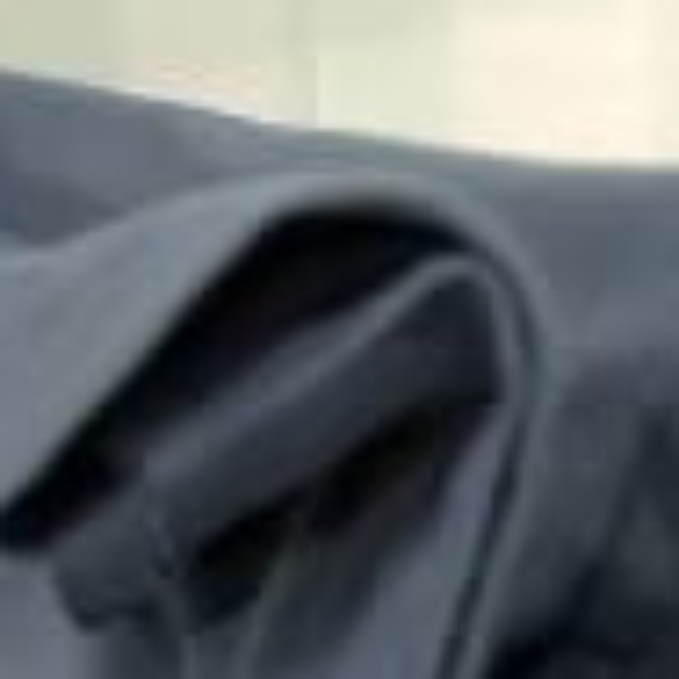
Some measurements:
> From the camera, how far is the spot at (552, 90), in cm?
35.2
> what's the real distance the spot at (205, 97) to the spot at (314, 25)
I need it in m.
0.029
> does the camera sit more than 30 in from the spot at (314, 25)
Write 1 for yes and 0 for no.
0
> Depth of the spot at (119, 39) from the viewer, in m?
0.391
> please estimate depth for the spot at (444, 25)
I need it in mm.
362
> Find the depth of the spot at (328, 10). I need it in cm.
37.2
